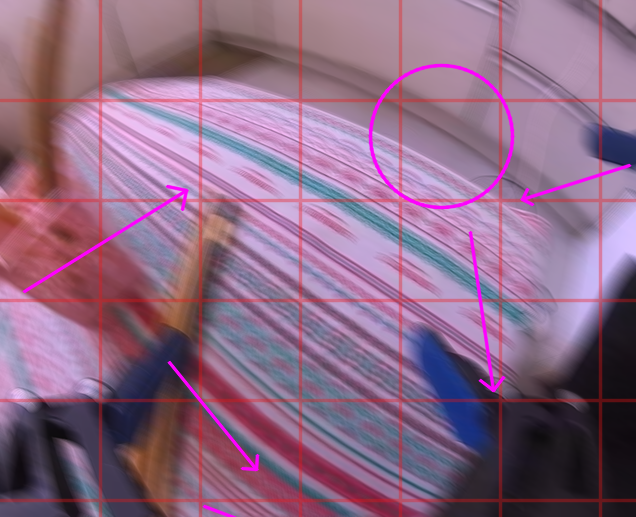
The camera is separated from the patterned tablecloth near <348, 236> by 208 millimetres.
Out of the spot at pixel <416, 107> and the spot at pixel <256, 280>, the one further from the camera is the spot at pixel <416, 107>.
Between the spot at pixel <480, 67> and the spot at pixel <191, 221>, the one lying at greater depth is the spot at pixel <480, 67>.
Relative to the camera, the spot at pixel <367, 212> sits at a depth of 218 millimetres.
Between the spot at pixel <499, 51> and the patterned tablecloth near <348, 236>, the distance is 566 millimetres.
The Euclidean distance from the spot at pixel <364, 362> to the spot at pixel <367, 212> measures 112 millimetres.
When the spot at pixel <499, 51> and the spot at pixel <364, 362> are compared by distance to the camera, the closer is the spot at pixel <364, 362>.
